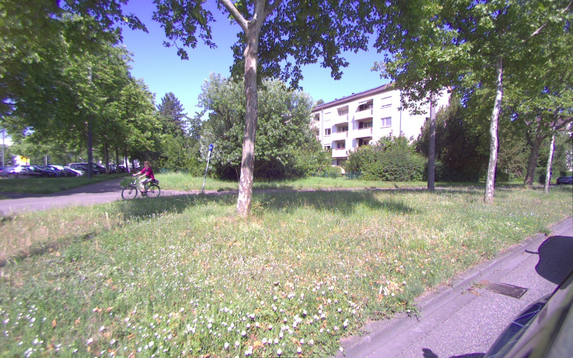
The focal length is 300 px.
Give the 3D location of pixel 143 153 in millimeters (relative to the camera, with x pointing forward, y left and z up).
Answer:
(39015, 18264, 2769)

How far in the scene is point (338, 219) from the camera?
765 cm

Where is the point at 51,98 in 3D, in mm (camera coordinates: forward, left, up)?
(24351, 18990, 6115)

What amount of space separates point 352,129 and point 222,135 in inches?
1171

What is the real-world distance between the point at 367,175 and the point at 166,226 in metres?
26.2

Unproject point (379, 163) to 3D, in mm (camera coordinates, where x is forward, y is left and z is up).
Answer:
(30701, -10040, 1217)

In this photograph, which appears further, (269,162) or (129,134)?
(129,134)

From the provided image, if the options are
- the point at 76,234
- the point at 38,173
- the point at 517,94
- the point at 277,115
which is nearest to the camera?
the point at 76,234

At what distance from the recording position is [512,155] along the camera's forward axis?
39.7 metres

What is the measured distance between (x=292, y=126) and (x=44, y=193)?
54.3ft

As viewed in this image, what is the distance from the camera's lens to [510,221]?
24.7 ft

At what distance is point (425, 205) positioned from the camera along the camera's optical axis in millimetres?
10721

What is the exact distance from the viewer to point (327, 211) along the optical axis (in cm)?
889

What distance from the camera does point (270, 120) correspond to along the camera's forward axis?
77.1 ft

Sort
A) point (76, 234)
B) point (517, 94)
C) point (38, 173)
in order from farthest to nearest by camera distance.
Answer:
1. point (38, 173)
2. point (517, 94)
3. point (76, 234)

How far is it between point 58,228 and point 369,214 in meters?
7.96

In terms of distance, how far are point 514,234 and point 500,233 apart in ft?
1.01

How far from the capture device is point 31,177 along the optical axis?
25335 millimetres

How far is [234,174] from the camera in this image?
101ft

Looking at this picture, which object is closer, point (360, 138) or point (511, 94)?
point (511, 94)

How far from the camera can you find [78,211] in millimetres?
8982

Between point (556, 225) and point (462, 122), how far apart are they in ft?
107

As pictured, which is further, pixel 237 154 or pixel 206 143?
pixel 206 143
